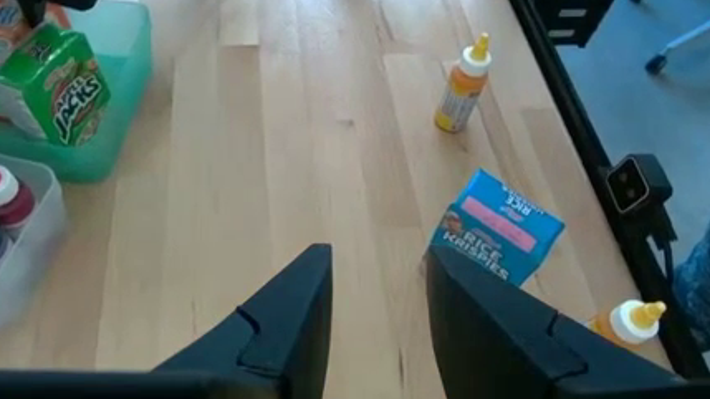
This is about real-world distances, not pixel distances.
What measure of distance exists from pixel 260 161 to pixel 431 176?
170 mm

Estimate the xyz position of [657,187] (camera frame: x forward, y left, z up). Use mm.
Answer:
(496, -273, 11)

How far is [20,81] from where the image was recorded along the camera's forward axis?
1.260 ft

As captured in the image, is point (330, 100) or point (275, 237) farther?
point (330, 100)

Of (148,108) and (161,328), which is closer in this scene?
(161,328)

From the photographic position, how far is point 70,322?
421 millimetres

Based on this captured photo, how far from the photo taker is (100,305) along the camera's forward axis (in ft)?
1.42

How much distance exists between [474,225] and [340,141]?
0.681 feet

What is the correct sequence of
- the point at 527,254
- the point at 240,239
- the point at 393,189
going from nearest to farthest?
the point at 527,254
the point at 240,239
the point at 393,189

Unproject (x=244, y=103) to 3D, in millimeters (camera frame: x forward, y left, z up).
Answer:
(557, 117, 102)

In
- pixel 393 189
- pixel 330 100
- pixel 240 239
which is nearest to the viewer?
pixel 240 239

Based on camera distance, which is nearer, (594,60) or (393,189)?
(393,189)

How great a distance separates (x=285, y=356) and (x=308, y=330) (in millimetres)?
11

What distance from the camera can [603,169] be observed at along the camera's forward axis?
0.56 meters

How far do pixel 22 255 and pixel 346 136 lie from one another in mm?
310

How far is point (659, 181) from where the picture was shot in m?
0.50

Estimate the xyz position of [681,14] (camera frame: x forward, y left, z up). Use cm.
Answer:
(210.4, -126.9, 72.4)

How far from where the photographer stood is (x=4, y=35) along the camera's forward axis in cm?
39.1

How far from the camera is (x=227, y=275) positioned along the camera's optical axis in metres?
0.46

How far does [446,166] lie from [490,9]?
268 mm

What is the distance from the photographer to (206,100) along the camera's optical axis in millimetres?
553

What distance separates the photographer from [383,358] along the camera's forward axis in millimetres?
441

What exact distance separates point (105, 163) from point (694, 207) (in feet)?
5.48
